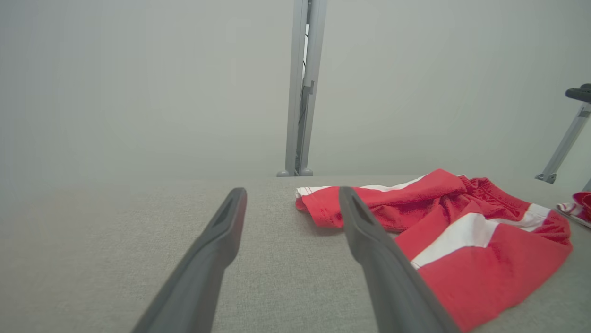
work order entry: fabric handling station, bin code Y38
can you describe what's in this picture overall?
a crumpled red and white piece of clothing or cloth lies on a flat grey surface, with two dark gripper fingers reaching in from the bottom. behind it is a plain pale wall with metal posts, and a bit more red fabric shows at the right edge.
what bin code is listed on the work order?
the bin code listed is Y38.
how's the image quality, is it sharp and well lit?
the light is even and fairly soft, but the picture looks a bit hazy and the gripper fingers are blurry.
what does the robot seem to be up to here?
it looks like it's handling fabric, maybe getting ready to pick up or fold it.
Between the point at (197,45) and the garment at (466,233), how far is it?
0.646m
